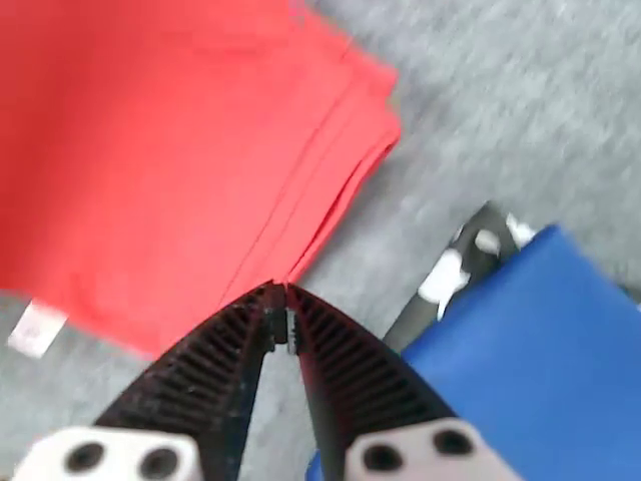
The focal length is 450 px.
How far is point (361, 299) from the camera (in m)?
0.21
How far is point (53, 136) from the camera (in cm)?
18.1
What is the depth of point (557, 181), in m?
0.19
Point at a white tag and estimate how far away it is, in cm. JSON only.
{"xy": [41, 323], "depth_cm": 21.4}
